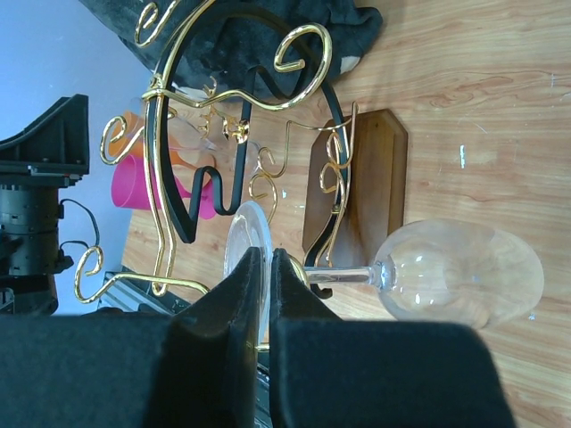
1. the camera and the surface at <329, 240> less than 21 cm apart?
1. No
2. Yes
1
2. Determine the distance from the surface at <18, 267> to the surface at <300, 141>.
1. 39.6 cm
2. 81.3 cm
1
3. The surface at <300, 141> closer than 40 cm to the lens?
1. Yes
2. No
2
